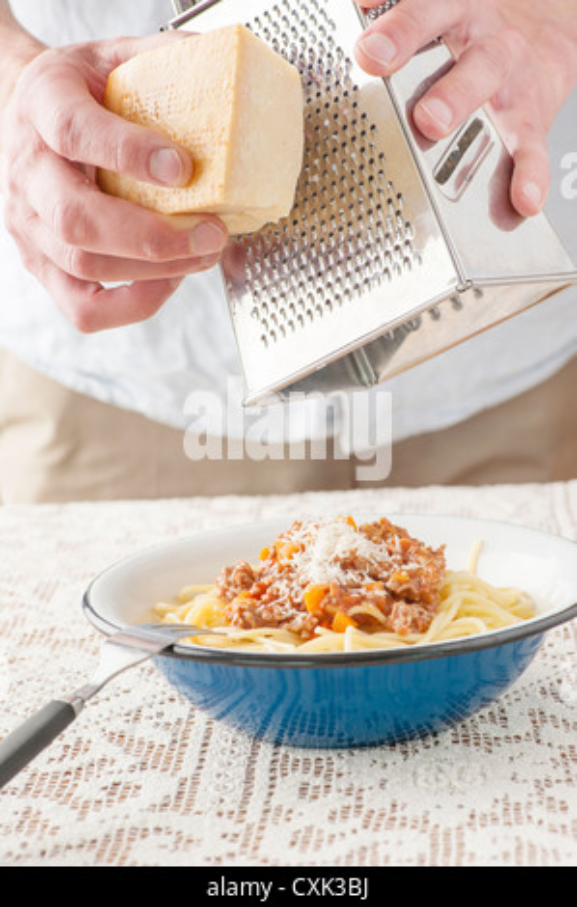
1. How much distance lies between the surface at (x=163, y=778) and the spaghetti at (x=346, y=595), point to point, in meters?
It comes to 0.118 m.
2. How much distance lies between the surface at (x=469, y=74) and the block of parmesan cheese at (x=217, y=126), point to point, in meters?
It comes to 0.140 m.
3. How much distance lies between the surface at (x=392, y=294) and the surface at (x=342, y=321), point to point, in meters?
It comes to 0.040 m.
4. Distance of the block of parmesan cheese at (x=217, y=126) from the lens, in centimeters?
It's 73.4 cm away.
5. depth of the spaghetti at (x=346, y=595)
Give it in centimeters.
75.1 cm from the camera.
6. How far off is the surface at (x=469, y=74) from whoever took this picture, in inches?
31.4 in, roughly.
